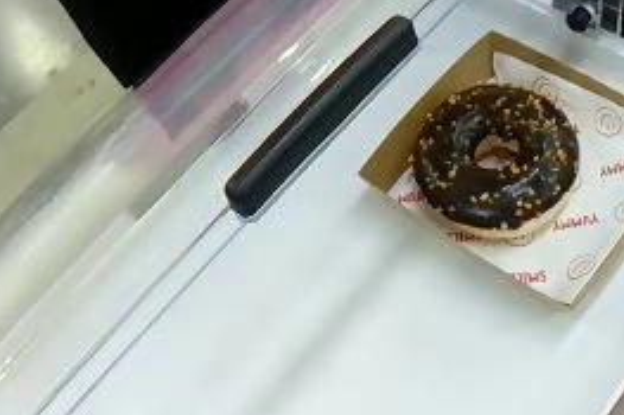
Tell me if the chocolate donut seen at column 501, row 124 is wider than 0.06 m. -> yes
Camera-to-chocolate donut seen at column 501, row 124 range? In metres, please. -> 0.489 m
